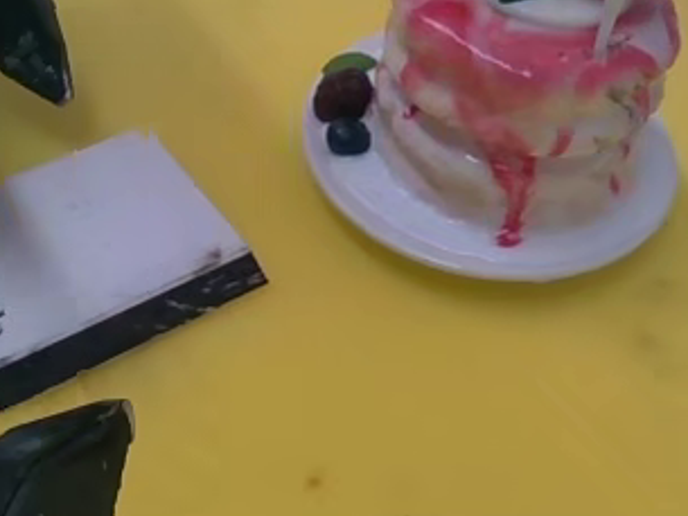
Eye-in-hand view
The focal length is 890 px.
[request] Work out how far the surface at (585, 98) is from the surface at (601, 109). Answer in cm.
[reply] roughly 0.7cm
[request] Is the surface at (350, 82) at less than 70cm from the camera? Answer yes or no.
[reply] yes
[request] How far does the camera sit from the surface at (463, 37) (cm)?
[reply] Somewhere near 23.3cm.
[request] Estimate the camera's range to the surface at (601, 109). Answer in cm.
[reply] That's 23.4cm.
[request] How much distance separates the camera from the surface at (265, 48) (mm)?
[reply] 330mm, roughly.
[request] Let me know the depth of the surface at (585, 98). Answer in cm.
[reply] Looks like 23.0cm.
